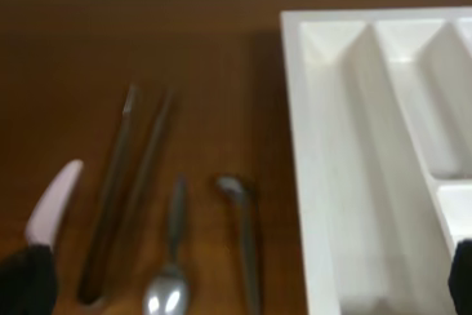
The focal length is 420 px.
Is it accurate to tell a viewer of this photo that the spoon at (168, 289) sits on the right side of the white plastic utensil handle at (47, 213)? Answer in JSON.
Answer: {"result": "yes"}
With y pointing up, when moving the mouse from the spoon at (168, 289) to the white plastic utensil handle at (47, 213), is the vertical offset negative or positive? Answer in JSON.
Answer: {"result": "positive"}
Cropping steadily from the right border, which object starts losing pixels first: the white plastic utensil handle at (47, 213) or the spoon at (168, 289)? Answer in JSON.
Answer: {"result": "the spoon"}
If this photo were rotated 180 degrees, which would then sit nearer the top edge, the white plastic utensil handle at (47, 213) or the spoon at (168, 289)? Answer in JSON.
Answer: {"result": "the spoon"}
